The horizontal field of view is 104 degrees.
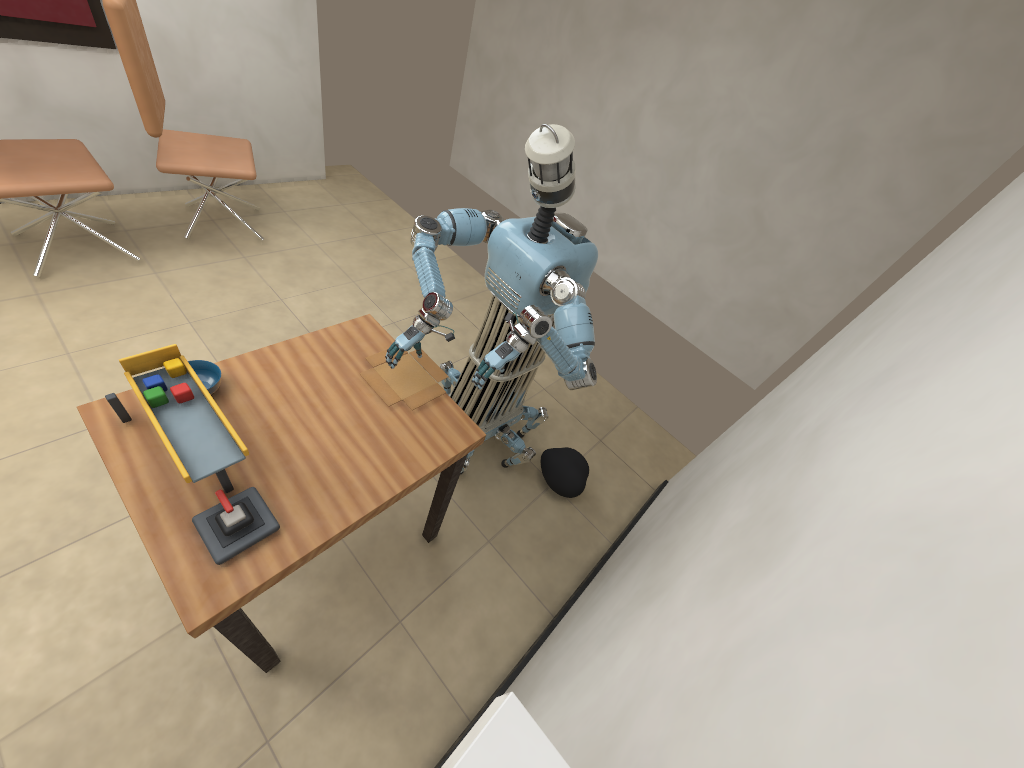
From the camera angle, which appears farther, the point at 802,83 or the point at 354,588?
the point at 802,83

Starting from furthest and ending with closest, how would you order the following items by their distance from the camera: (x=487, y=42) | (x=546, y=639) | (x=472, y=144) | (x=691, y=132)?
1. (x=472, y=144)
2. (x=487, y=42)
3. (x=691, y=132)
4. (x=546, y=639)

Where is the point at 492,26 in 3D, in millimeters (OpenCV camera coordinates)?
(-181, -3315, 3700)

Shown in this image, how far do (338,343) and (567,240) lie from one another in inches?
33.98

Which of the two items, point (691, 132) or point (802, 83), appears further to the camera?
point (691, 132)

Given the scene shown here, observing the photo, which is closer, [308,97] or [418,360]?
[418,360]

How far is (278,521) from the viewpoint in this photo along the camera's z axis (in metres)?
0.931

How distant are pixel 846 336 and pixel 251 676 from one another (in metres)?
2.361

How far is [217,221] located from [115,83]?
0.852 m

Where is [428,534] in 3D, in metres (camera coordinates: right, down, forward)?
(-0.371, 0.669, 1.773)

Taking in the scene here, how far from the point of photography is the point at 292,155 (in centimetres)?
340.0

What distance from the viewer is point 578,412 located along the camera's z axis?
2.641 meters

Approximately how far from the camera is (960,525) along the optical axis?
1.141ft

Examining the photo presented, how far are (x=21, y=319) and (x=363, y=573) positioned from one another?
215.7 cm

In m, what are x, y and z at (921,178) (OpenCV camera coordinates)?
(2.366, -1.187, 2.305)

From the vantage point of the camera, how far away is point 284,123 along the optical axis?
10.513 feet

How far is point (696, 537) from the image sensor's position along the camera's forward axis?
0.986 meters

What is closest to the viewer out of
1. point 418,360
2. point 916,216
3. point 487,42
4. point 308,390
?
point 308,390

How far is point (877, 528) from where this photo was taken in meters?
0.437

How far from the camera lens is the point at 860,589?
0.387 meters

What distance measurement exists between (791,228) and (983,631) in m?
3.275

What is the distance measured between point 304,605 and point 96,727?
0.591 metres

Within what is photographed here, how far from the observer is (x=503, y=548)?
1.903 meters
